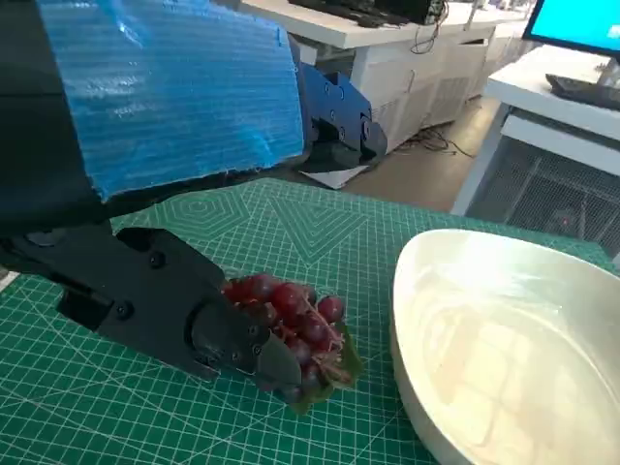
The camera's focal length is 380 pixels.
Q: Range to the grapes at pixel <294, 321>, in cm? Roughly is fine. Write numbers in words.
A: Twenty-three centimetres.
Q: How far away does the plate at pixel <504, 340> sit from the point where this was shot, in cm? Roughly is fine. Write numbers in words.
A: Thirty-two centimetres.
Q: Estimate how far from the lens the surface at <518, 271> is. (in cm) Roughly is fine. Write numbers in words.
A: Thirty-five centimetres.
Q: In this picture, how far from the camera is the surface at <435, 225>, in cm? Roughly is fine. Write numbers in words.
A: Forty-five centimetres.
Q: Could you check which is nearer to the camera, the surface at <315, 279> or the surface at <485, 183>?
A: The surface at <315, 279>.
